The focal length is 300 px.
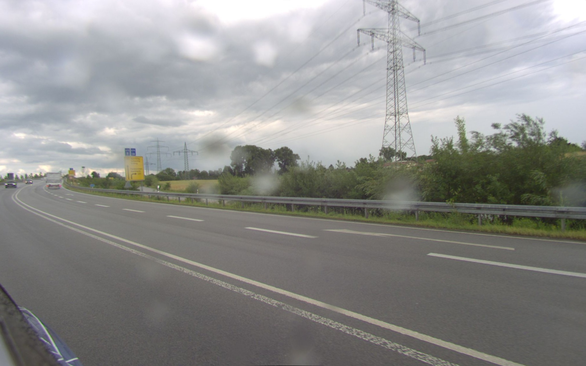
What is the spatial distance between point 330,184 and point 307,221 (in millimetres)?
10275

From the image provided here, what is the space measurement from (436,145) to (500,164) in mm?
2848

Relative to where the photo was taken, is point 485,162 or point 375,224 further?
point 485,162

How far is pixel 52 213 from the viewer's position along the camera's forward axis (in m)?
16.8

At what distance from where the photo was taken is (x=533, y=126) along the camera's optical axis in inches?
540

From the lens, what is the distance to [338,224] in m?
11.2

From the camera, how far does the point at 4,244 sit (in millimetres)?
7758

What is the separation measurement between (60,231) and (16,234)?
1137mm

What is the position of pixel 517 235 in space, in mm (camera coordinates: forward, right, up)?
(8550, 6437, -1466)

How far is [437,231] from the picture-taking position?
9.52 meters

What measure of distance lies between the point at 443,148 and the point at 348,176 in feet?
18.6

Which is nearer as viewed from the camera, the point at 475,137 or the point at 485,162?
the point at 485,162

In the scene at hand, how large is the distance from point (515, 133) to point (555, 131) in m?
1.67

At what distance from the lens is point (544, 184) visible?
11.7 m

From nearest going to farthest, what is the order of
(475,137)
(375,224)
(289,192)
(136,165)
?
(375,224), (475,137), (289,192), (136,165)

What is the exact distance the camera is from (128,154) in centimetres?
3556

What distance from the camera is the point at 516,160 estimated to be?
40.6ft

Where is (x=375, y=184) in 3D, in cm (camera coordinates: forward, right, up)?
(1671, 478, -11)

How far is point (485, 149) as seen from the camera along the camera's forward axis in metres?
15.1

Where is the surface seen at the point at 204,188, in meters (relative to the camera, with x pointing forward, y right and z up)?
(68.04, -18.78, -1.38)

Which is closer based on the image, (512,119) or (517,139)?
(517,139)

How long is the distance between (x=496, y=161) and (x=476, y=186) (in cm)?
149

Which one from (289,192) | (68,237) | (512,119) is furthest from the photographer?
(289,192)
